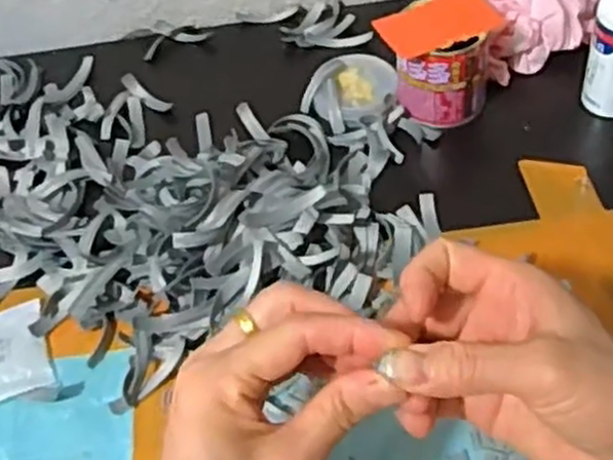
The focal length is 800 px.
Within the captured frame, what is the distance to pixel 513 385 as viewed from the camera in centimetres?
30.4

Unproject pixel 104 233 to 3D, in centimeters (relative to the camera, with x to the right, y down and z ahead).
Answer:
(-13.2, 0.1, 53.8)

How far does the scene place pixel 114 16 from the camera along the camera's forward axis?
2.201 feet

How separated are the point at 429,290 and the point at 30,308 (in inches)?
11.16

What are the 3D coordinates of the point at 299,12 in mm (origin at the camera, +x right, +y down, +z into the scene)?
(-5, -187, 675)

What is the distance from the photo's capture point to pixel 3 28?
669 mm

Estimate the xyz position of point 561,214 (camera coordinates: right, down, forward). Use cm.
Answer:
(16.8, -1.1, 51.6)

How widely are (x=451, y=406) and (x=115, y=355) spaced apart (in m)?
0.22

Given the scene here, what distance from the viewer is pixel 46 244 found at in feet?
1.76

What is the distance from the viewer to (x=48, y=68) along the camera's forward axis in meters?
0.66

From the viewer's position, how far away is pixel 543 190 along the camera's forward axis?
526 millimetres

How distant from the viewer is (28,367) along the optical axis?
1.581 ft

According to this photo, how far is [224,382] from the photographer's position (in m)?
0.30

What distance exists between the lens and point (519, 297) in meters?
0.33
